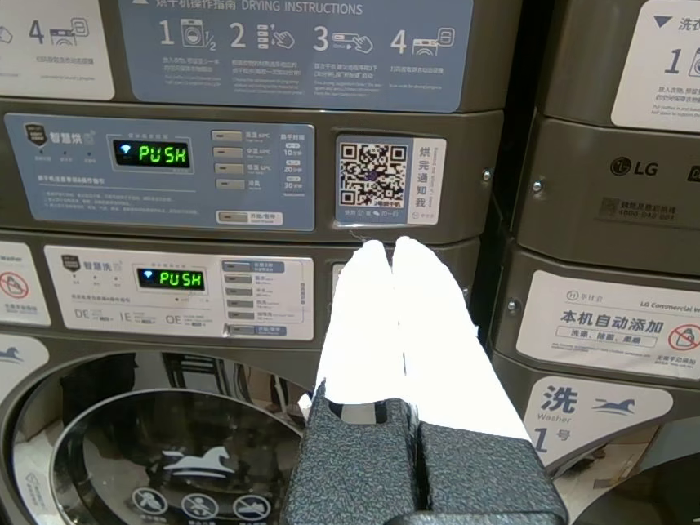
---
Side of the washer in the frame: left.
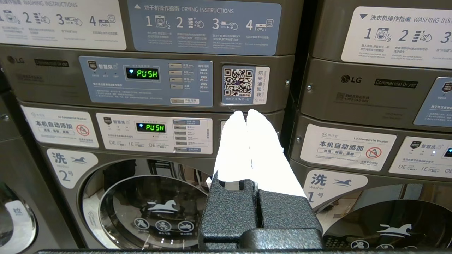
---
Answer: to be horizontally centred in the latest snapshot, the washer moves right.
